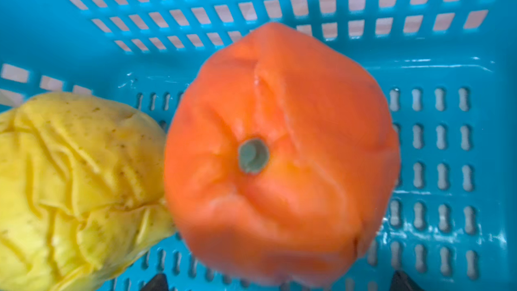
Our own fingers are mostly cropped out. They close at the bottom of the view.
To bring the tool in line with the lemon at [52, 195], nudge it left.
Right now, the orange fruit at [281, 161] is 5.5 cm from the gripper tips.
